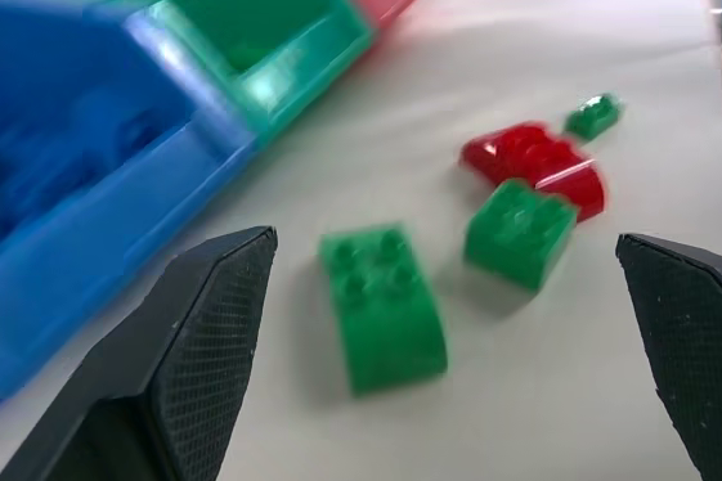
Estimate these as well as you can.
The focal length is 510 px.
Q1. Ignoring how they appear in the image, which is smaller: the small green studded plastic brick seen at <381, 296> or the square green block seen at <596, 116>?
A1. the square green block

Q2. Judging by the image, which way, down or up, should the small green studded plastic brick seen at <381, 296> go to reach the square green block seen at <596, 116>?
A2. up

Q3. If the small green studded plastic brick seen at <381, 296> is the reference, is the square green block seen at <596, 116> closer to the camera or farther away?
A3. farther

